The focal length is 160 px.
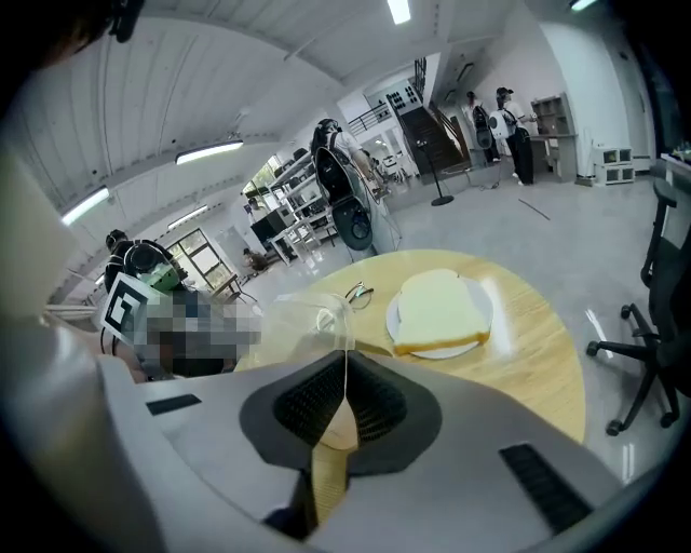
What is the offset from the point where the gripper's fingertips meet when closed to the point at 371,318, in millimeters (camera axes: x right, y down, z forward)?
(50, 29, 172)

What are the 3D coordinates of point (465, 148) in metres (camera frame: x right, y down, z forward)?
(3.159, -3.262, 3.187)

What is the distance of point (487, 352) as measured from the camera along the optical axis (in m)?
0.140

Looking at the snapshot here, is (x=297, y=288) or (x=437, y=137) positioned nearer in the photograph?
(x=297, y=288)

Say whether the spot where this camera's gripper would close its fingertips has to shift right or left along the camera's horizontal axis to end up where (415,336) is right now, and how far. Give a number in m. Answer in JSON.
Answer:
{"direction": "right", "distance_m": 0.089}

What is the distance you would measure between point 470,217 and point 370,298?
215.7 centimetres

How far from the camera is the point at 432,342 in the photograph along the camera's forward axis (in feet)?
0.547

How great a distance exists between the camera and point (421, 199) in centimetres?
295.7

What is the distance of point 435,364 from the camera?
164 millimetres

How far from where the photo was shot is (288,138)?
10.222 feet

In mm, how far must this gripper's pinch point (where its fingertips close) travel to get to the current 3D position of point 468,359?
157

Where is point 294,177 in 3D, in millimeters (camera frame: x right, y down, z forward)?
(-1205, -2124, 3350)

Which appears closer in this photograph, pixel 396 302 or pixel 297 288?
pixel 396 302

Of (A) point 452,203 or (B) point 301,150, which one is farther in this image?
(B) point 301,150

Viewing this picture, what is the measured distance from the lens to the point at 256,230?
3.319 meters

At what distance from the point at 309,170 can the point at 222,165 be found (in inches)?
84.79

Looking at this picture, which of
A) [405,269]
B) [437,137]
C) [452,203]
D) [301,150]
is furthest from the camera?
[437,137]

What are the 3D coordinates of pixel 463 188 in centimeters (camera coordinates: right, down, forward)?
(216.4, -153.2, 248.5)

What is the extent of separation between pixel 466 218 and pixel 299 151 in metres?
3.302

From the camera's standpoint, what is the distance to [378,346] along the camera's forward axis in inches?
8.87

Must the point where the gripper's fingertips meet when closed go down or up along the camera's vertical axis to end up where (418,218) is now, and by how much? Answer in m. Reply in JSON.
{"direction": "up", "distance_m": 0.883}

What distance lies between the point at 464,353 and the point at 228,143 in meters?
3.404

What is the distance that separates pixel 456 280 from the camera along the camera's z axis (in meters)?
0.211

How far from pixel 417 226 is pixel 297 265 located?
8.346 ft

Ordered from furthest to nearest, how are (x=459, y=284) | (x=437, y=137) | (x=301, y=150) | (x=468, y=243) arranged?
1. (x=437, y=137)
2. (x=301, y=150)
3. (x=468, y=243)
4. (x=459, y=284)

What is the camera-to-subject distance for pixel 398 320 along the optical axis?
22.6cm

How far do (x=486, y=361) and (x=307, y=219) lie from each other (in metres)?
3.780
